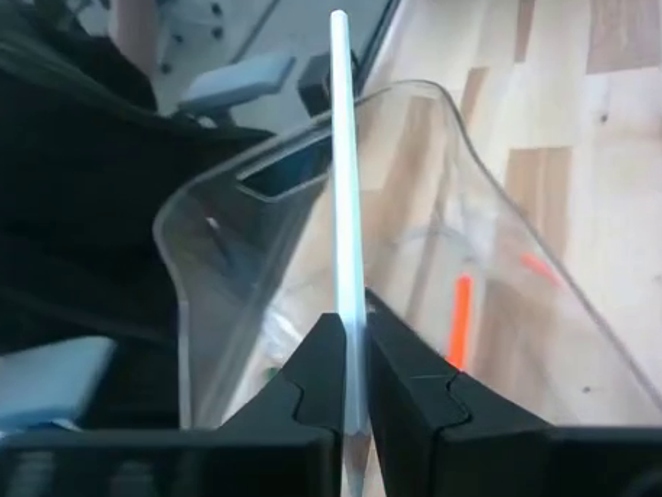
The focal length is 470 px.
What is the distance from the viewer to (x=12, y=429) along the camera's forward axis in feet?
1.80

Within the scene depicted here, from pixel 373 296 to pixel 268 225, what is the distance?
0.08 metres

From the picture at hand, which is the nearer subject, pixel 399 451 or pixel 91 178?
pixel 399 451

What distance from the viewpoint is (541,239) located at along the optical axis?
0.29 m

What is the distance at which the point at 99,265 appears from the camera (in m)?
0.62

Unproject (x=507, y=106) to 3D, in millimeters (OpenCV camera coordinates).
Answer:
(136, -110, 370)

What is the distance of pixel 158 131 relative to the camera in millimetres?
732

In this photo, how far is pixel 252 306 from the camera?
0.33 m

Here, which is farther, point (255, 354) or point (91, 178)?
point (91, 178)

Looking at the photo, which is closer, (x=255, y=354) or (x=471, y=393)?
(x=471, y=393)

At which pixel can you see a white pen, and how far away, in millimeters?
(342, 190), 137 millimeters

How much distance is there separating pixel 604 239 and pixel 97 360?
51.6 cm

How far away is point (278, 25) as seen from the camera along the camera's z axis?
2.74 m

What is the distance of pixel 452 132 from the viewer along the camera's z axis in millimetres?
370

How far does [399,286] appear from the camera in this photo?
1.006 feet

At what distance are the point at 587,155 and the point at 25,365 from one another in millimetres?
645

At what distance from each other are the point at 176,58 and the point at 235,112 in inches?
97.51

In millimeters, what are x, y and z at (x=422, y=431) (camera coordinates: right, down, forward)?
(12, 24, 64)

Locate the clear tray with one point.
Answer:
[494,203]

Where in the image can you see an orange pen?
(461, 318)
